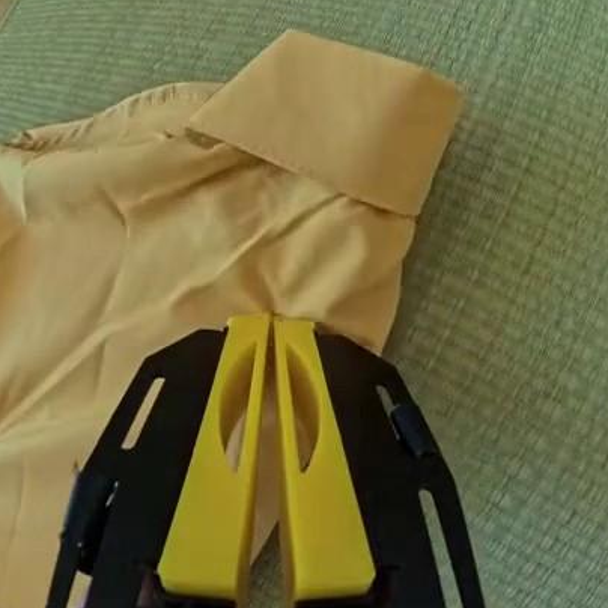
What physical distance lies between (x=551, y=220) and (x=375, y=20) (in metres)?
0.160

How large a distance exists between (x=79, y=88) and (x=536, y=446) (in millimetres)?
404

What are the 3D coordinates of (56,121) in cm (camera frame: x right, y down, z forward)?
(-20.2, -15.5, 29.9)

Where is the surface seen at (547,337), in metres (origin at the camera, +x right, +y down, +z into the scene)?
(0.116, 0.015, 0.185)

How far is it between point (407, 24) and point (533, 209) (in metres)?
0.136

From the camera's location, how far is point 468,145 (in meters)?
0.207

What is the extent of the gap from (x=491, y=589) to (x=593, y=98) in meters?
0.262

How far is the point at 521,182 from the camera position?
197 millimetres

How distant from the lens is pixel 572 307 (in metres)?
0.183

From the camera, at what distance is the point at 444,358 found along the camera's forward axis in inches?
7.81

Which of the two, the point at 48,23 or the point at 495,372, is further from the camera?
the point at 48,23

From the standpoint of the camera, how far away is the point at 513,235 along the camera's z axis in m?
0.196

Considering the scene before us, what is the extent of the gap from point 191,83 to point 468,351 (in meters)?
0.223

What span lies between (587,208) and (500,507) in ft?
0.501

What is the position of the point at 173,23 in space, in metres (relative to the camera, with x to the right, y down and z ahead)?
(-0.096, -0.218, 0.280)

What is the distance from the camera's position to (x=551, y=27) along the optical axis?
0.653ft

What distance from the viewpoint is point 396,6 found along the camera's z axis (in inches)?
9.03

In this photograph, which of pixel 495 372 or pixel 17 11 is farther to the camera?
pixel 17 11

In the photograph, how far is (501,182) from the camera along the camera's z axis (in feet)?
0.656

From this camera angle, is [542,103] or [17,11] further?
[17,11]

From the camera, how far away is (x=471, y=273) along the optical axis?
0.655 feet
